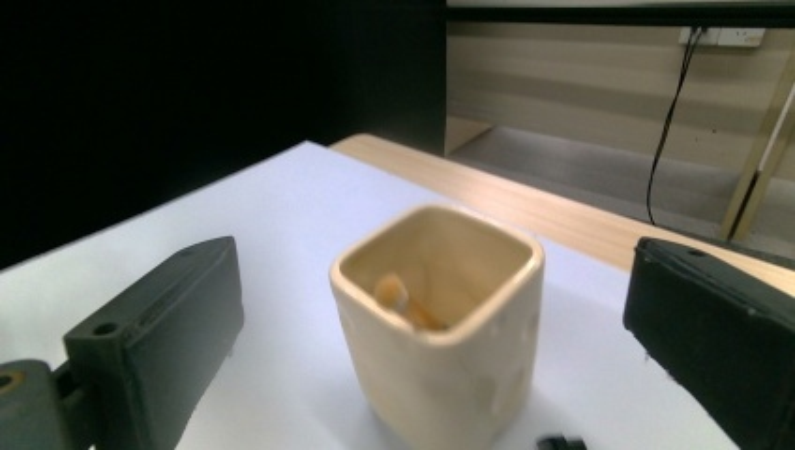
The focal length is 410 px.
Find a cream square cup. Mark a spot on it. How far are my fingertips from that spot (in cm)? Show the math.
Where the fingertips would meet: at (428, 255), depth ≈ 11.2 cm
Cream square cup: at (445, 379), depth ≈ 16.6 cm
Forward = object depth − fingertip depth = 16.6 − 11.2 = 5.4 cm
Right of the fingertips ≈ 1.1 cm
Down from the fingertips ≈ 5.5 cm
Straight-line distance = √(forward² + right² + down²) = √(5.4² + 1.1² + 5.5²) = 7.8 cm
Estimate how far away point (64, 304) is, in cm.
37.1
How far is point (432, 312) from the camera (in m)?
0.270
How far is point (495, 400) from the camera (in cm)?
19.6
